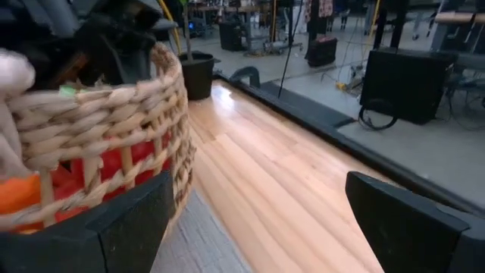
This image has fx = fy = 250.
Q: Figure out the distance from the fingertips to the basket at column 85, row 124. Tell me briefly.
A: It's 0.091 metres.
